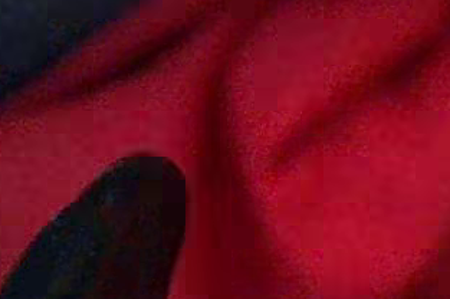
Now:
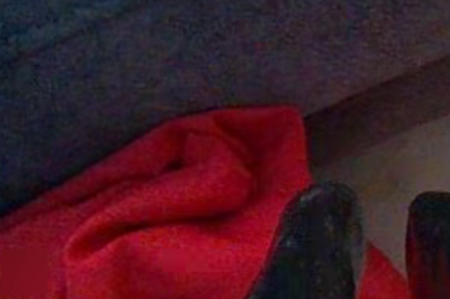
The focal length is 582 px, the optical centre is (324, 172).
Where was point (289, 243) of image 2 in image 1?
on the gripper
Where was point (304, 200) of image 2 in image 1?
on the gripper
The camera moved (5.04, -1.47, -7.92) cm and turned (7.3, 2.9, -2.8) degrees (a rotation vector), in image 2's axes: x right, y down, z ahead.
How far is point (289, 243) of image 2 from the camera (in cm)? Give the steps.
Same point in image 1: it moves with the camera, so can't triangulate
Depth ≈ 7.5 cm
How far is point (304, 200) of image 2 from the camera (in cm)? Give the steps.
Same point in image 1: it moves with the camera, so can't triangulate
Depth ≈ 8.6 cm
